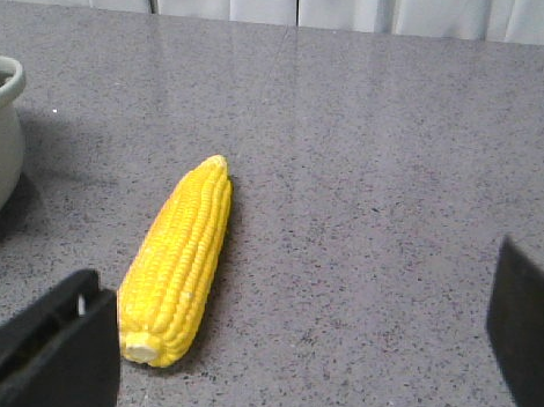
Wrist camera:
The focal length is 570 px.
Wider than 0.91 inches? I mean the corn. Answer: yep
